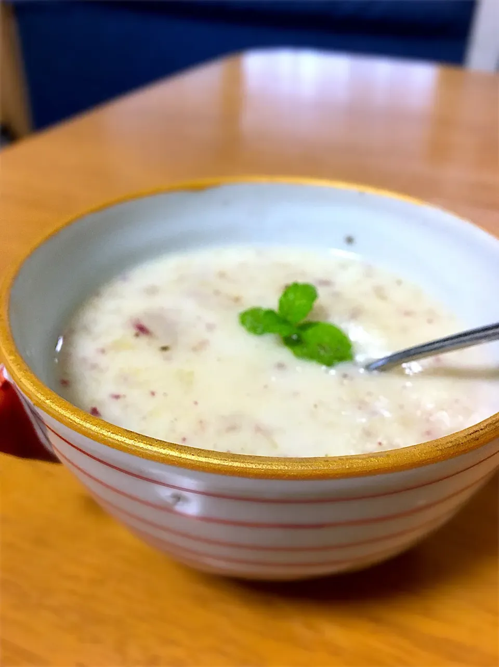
1. How far is the green herb garnish from where the picture was taken? Answer in a sentence.
The green herb garnish lies at roughly 25.8 cm from the camera.
2. How far does the mint leaf @ (x=320, y=343) extend at its longest? Answer in a sentence.
Physically, the mint leaf @ (x=320, y=343) is about 1.8 cm in length.
3. Please, the length of the green herb garnish? Answer in a sentence.
The physical length of the green herb garnish comes to roughly 3.0 cm.
4. How far from the camera would you say the mint leaf @ (x=320, y=343) is? Answer in a sentence.
In this image, the depth of the mint leaf @ (x=320, y=343) is roughly 25.1 cm.
